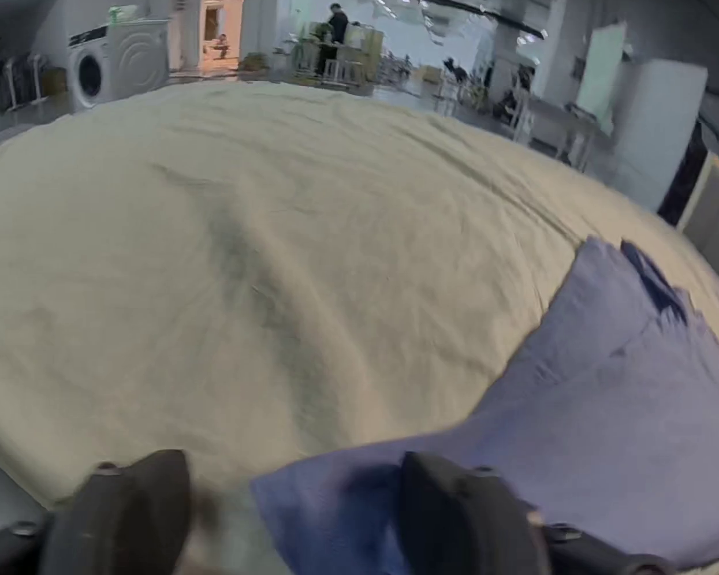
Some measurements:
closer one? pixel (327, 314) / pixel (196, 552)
Pixel (196, 552).

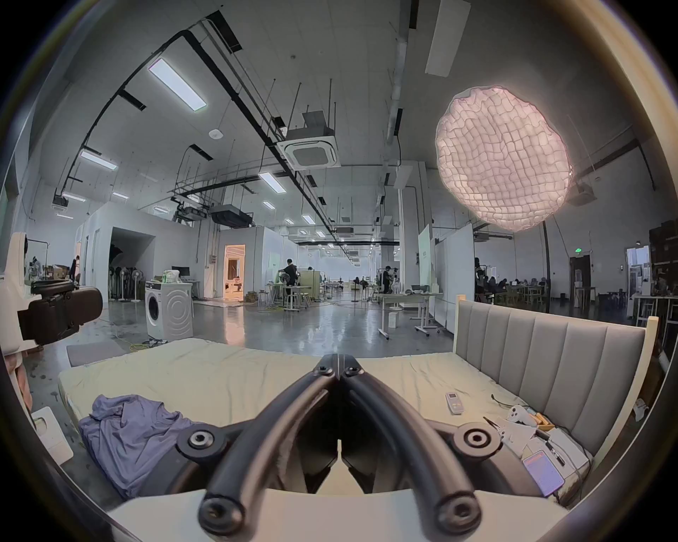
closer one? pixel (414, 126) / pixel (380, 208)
Pixel (414, 126).

